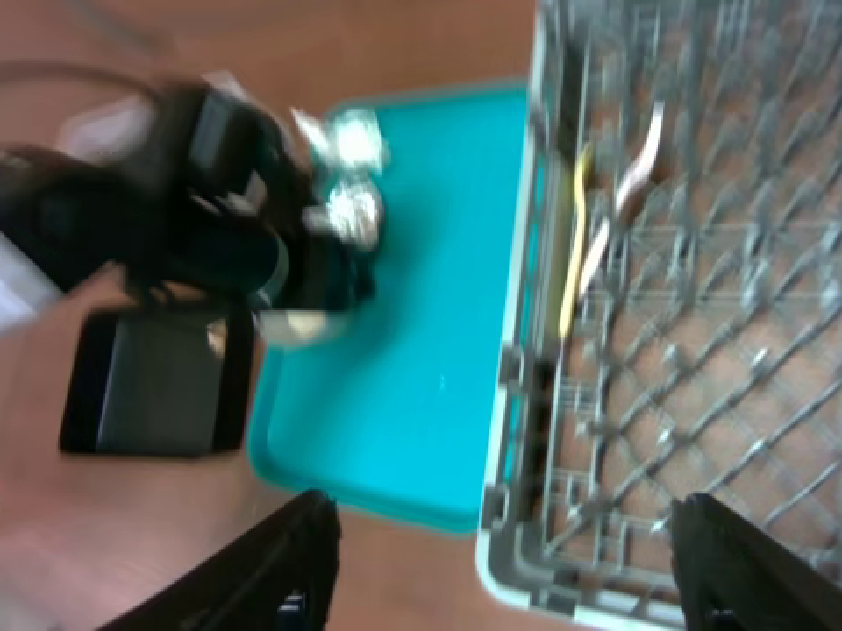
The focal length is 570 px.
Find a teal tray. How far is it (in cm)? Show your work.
Pixel: (374, 400)
Endpoints: (359, 506), (410, 101)
Apparent size = √((410 − 359)² + (506 − 101)²) = 408 px
Real size ≈ 41.8 cm
Depth = focal length × real size ÷ apparent size = 570 × 41.8 ÷ 408 = 58.4 cm
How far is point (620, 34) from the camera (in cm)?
49.2
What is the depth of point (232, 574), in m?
0.064
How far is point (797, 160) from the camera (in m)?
0.433
